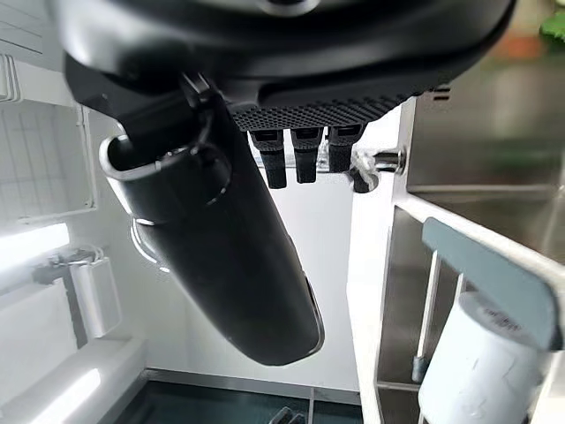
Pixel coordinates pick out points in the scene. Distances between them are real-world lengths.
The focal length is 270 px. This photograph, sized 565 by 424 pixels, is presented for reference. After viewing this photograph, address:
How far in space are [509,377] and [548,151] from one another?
289mm

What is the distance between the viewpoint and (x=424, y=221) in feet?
0.951

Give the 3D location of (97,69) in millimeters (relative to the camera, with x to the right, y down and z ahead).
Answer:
(-32, -26, 46)

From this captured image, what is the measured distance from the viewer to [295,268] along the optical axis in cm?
7.4

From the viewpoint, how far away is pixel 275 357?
8.8 centimetres

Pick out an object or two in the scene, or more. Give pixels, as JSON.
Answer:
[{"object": "cup", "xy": [480, 370]}]

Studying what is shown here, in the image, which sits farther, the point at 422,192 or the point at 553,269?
the point at 422,192

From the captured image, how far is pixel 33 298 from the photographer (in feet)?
5.070

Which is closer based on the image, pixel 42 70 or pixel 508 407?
pixel 508 407

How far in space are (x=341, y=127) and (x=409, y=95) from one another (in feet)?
0.264

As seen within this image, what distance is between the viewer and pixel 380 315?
476 millimetres

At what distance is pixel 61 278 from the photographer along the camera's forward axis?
1706mm

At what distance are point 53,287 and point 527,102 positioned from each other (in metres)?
2.251

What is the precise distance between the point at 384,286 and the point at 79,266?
6.503 feet

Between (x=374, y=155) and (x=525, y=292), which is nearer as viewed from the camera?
(x=525, y=292)

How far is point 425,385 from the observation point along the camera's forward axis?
0.241 m

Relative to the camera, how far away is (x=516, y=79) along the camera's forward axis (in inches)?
12.41

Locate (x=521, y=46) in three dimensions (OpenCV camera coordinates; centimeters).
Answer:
(28.1, -20.3, 30.7)
